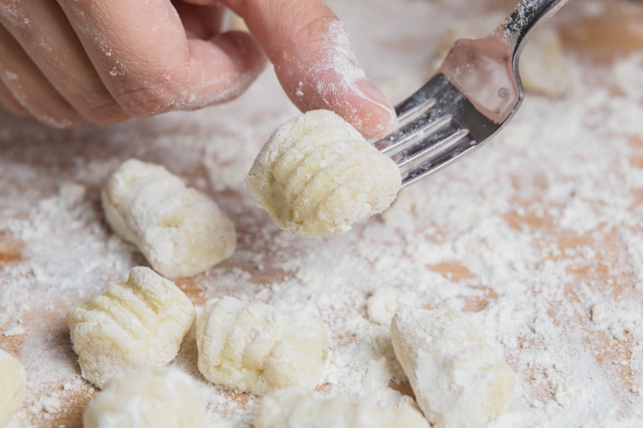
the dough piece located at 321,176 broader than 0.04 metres no
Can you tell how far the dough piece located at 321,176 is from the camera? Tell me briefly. Somewhere near 0.170 metres.
